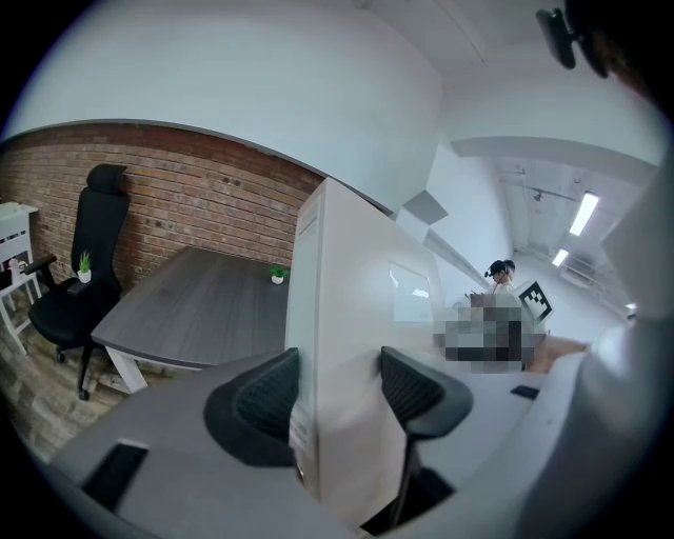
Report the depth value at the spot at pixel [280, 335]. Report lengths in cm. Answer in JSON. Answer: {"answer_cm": 49.1}
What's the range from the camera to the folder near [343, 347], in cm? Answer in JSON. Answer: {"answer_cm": 8.8}
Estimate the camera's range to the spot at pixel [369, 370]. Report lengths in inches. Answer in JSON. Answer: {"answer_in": 3.7}
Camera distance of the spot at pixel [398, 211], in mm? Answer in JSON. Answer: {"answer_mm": 1105}
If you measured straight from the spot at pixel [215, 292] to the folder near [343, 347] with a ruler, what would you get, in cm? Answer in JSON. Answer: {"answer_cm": 66.6}
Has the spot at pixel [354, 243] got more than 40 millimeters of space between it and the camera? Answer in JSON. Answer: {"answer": true}
